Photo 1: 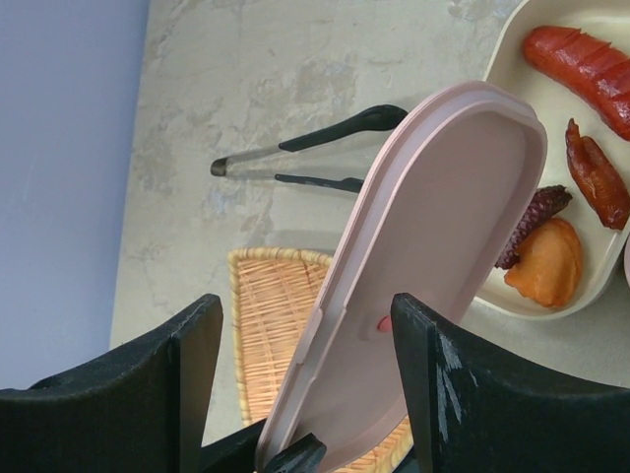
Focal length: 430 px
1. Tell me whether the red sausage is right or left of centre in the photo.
right
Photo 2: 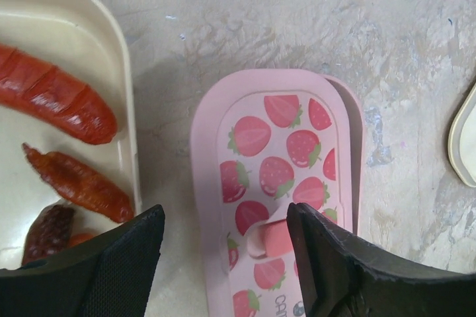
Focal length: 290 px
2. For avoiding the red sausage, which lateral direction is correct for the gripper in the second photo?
right
